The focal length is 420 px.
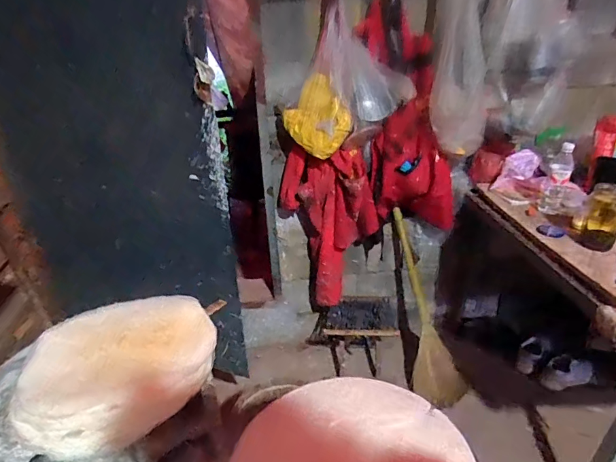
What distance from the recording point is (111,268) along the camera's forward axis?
177.2 centimetres

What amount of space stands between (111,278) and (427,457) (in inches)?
61.11

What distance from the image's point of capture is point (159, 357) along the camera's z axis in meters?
0.848

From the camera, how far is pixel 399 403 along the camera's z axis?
0.743 metres

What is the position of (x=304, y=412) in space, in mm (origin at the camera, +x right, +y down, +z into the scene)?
(-5, 321, 740)

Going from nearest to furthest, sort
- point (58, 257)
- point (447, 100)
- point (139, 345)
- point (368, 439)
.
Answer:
1. point (368, 439)
2. point (139, 345)
3. point (447, 100)
4. point (58, 257)

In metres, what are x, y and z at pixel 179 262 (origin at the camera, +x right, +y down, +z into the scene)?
(-0.475, 0.117, 1.546)

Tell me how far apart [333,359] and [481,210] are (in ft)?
3.291

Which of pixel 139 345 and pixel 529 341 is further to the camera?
pixel 529 341

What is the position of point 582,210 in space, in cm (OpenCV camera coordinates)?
(87.7, -6.6, 134.1)

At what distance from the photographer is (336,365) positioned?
6.680ft

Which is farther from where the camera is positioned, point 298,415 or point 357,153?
point 357,153

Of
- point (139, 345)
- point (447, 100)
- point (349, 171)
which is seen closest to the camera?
point (139, 345)

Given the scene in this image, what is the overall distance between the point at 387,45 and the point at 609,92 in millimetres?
899

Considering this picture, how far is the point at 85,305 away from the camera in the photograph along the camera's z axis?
6.187ft

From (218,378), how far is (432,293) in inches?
42.70

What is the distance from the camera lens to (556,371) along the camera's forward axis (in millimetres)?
1759

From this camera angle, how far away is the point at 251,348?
2.133 metres

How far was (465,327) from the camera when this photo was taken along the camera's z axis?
2.127 metres

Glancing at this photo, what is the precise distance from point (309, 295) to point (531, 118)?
3.894ft

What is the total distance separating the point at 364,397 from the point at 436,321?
145.7 cm

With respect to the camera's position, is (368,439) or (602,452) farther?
(602,452)

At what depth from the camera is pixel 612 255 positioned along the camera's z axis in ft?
3.707
